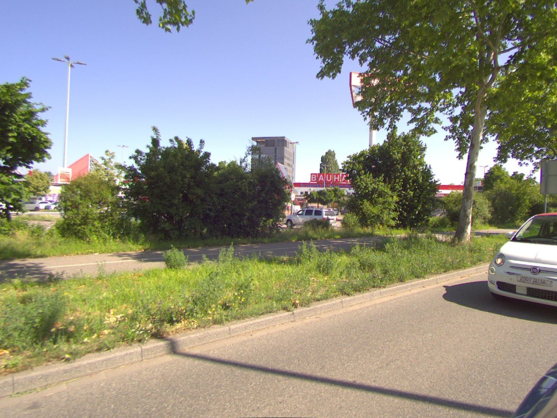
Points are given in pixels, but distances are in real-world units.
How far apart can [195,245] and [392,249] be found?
674cm

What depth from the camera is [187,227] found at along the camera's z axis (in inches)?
517

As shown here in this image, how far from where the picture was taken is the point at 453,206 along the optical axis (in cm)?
2942

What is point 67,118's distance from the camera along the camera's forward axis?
27439 millimetres

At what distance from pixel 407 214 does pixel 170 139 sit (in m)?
15.0

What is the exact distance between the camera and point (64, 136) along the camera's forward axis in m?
27.2

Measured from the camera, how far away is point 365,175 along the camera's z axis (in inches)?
835

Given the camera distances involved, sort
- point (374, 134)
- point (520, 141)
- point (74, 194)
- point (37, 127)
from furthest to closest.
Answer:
1. point (374, 134)
2. point (520, 141)
3. point (74, 194)
4. point (37, 127)

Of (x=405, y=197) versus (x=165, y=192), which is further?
(x=405, y=197)

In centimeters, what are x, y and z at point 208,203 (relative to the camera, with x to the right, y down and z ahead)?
(-274, -22, 1350)

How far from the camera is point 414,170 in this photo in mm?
22505

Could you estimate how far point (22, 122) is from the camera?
397 inches

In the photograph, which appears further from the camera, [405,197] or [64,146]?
[64,146]

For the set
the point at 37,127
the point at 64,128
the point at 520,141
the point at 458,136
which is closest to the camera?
the point at 37,127

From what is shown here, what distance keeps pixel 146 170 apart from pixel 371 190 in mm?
13619

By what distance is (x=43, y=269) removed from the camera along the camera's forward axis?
772 centimetres

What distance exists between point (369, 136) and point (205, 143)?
42.2 meters

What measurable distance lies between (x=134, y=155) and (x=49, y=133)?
261 centimetres

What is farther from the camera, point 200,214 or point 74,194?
point 200,214

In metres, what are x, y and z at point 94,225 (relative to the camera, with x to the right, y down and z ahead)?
(-6.02, 0.52, 11.31)

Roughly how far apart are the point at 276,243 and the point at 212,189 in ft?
10.8

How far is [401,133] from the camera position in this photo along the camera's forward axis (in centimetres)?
2181

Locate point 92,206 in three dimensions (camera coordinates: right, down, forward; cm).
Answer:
(-608, -9, 1127)
